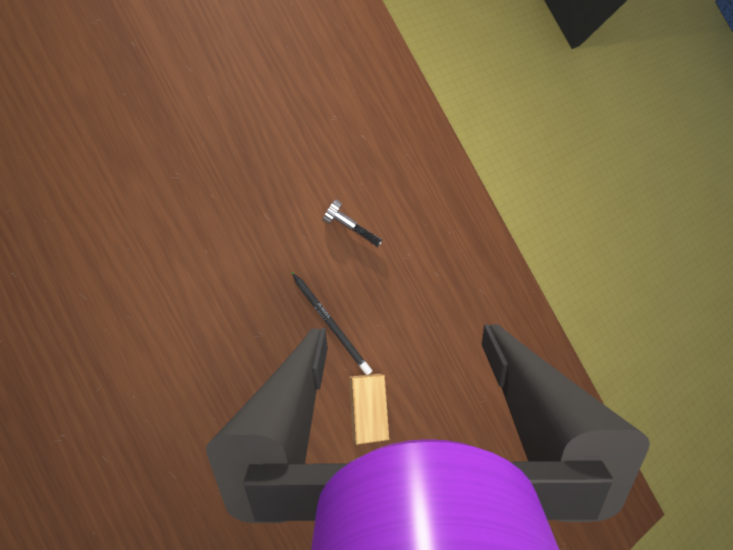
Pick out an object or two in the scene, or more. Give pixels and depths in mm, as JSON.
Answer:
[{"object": "pen", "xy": [332, 324], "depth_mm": 391}, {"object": "bolt", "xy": [349, 223], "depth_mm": 402}, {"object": "block", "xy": [369, 408], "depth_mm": 373}]

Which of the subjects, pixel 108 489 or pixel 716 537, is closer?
pixel 108 489

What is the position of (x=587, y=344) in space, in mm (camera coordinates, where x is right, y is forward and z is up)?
(886, 1447, -279)

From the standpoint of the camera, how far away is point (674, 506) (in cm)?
142.1

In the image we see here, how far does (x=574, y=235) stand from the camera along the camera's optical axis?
1.517 metres

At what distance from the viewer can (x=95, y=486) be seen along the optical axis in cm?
32.7

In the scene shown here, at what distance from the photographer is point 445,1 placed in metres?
1.555

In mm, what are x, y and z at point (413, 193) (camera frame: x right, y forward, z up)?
(59, 448, 102)

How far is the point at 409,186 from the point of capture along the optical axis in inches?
17.65

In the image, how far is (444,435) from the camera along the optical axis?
0.409 meters

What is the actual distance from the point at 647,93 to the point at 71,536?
2435 millimetres

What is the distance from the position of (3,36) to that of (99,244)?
0.238 metres

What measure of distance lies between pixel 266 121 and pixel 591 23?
71.60 inches

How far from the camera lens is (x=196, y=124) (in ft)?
1.311

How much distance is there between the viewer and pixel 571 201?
5.060ft

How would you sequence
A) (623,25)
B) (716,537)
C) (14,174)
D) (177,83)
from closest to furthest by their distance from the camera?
1. (14,174)
2. (177,83)
3. (716,537)
4. (623,25)

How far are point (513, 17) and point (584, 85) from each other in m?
0.447

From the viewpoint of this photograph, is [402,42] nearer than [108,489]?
No
